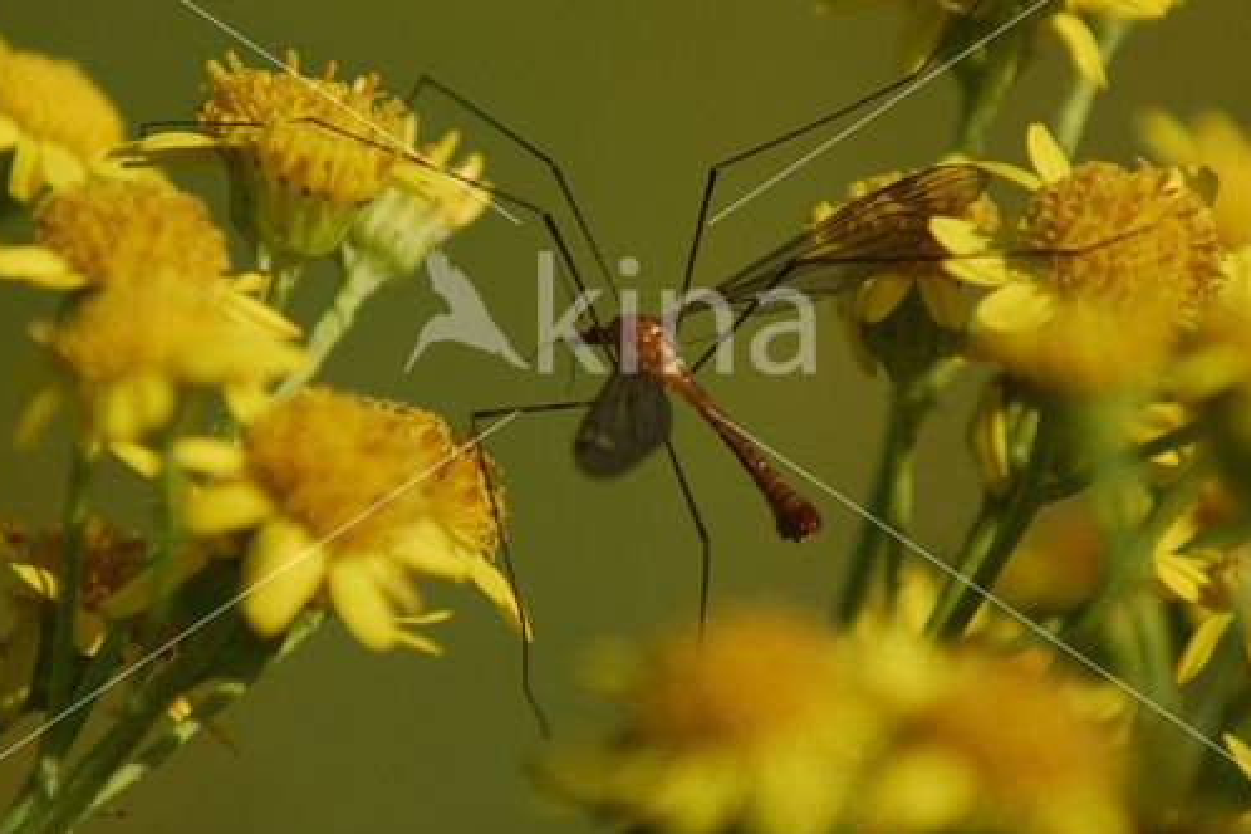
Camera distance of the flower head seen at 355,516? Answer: 11.8 cm.
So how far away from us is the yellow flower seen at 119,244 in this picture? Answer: 12.3 cm.
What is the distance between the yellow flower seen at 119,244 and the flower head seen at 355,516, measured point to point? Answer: 1.8 cm.
